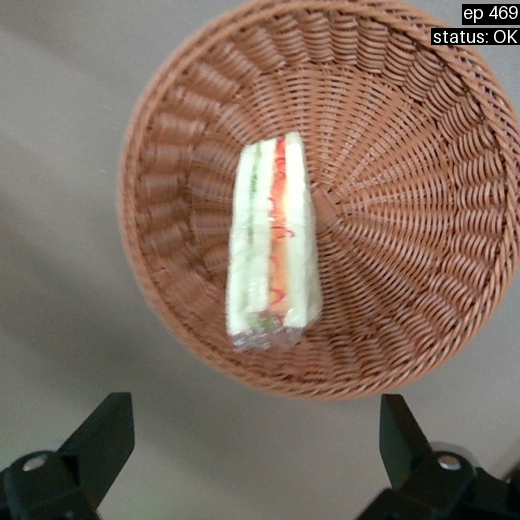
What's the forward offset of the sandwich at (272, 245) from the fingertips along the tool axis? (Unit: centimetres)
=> 11.3 centimetres
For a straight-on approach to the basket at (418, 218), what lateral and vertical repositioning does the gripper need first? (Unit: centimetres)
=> 11.3 centimetres to the right and 6.1 centimetres up
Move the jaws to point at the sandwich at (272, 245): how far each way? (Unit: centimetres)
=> 0.1 centimetres to the right and 4.7 centimetres up
